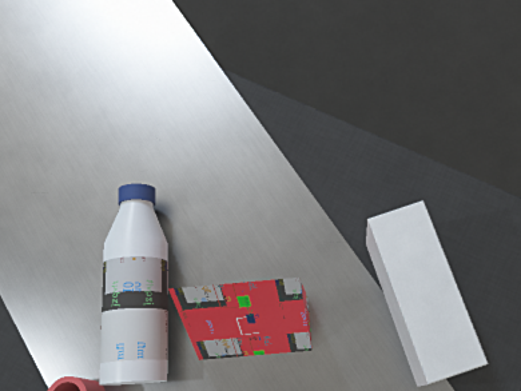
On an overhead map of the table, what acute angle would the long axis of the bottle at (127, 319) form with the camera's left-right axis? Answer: around 88 degrees
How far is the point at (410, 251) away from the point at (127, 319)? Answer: around 216 mm
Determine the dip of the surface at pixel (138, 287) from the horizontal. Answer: around 23 degrees
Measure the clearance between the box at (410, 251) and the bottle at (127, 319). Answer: around 161 mm
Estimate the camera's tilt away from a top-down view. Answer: around 19 degrees
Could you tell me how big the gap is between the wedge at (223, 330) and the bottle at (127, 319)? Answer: around 19 mm
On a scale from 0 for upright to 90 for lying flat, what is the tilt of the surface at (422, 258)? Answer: around 90 degrees
